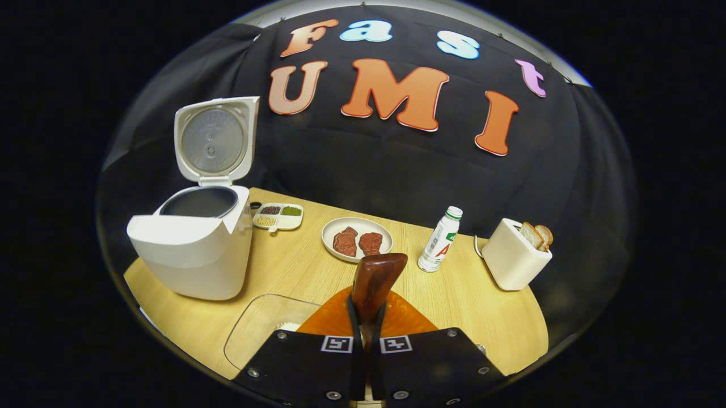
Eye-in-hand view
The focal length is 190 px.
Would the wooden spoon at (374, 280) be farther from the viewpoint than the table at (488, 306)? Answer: No.
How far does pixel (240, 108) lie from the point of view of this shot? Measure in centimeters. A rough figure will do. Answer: Its depth is about 26 centimeters.
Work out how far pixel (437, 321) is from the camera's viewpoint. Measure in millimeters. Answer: Roughly 274 millimeters.
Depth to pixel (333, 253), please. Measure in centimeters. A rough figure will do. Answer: 43 centimeters, roughly.
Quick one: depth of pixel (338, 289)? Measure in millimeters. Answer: The depth is 344 millimeters.
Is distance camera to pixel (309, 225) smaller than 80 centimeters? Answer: Yes.
